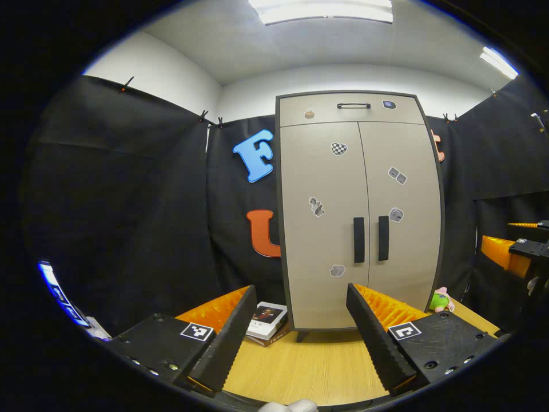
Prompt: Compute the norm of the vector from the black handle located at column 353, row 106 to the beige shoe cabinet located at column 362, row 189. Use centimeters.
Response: 32.6

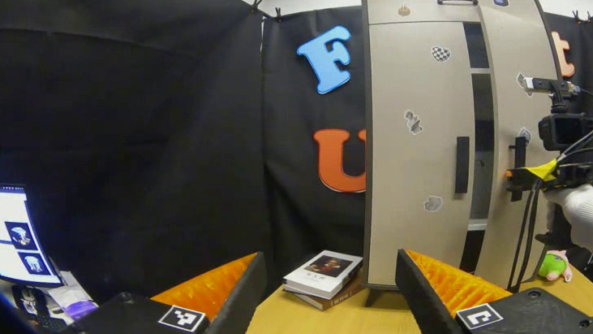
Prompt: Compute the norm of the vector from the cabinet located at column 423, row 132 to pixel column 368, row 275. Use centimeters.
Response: 47.6

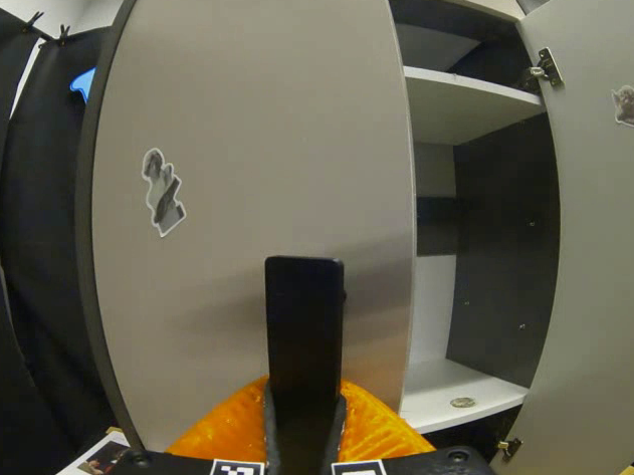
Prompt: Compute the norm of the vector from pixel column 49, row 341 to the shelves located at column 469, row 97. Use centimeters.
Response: 95.3

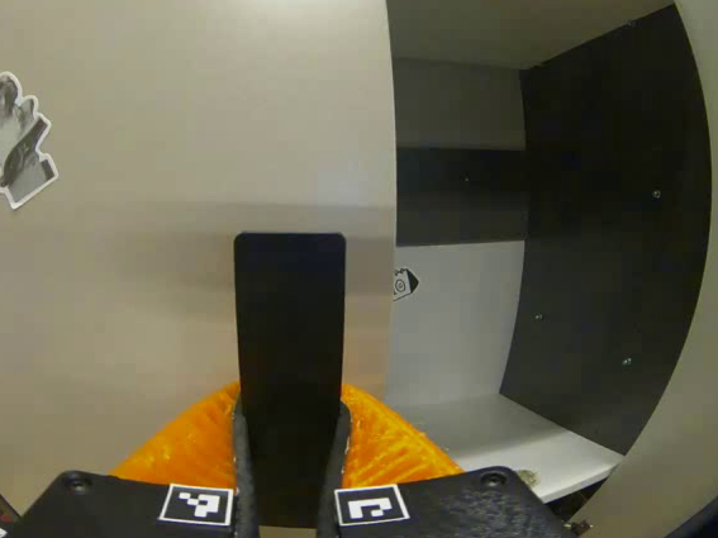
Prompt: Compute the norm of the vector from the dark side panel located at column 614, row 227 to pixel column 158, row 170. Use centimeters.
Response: 33.1

